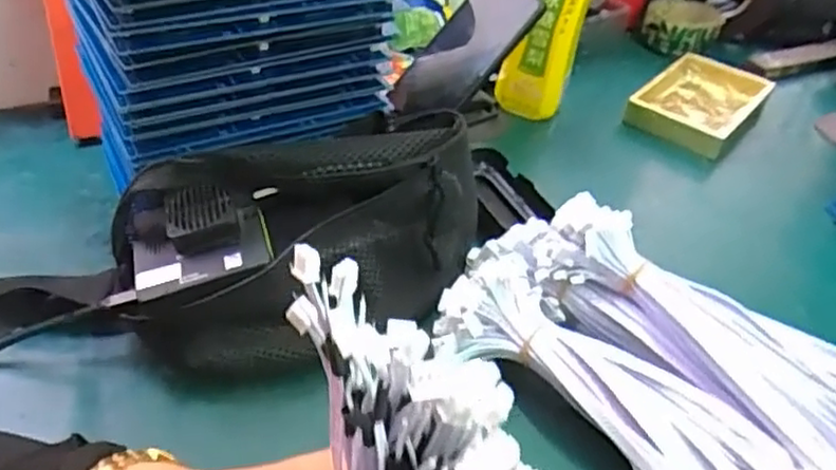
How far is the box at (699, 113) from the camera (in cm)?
72.2
